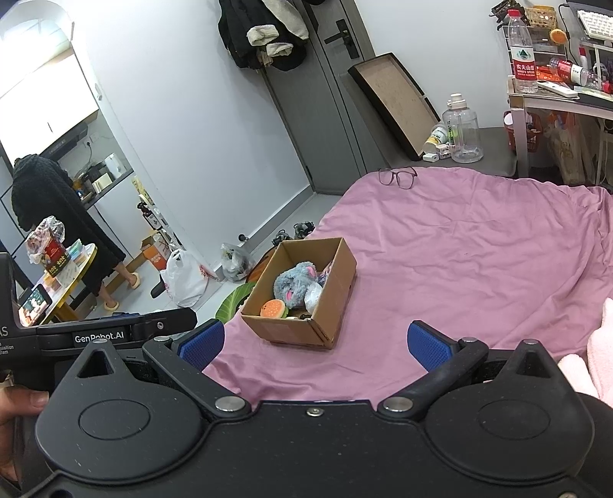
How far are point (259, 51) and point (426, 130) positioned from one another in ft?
3.06

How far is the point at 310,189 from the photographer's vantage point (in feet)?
6.66

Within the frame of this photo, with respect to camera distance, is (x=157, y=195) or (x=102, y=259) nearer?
(x=157, y=195)

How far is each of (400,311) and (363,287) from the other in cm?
10.4

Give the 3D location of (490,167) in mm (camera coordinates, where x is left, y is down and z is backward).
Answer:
(-556, -268, -758)

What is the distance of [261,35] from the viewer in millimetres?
1040

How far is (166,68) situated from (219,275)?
123.0cm

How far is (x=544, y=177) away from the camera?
0.83 m

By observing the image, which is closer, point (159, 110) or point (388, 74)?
point (388, 74)

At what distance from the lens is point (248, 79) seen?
1491mm

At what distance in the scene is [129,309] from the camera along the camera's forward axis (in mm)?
1832

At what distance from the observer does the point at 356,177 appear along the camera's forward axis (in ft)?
5.65

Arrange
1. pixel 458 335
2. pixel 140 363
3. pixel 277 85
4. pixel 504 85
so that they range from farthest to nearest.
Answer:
pixel 277 85 > pixel 504 85 > pixel 458 335 > pixel 140 363

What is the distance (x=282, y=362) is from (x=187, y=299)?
124.4 centimetres

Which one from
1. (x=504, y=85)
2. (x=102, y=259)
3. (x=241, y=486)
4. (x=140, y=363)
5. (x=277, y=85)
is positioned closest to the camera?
(x=241, y=486)

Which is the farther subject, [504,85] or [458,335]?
[504,85]

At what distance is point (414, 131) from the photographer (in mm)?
976

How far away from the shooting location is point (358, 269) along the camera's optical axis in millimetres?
618

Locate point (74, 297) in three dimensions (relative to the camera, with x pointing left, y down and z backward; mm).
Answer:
(2534, 474, -2195)

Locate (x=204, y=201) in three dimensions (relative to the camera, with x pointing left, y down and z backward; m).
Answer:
(0.623, -0.289, -1.520)

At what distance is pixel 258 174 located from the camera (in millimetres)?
1725

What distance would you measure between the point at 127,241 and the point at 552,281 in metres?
2.82

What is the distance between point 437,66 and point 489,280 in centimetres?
100.0
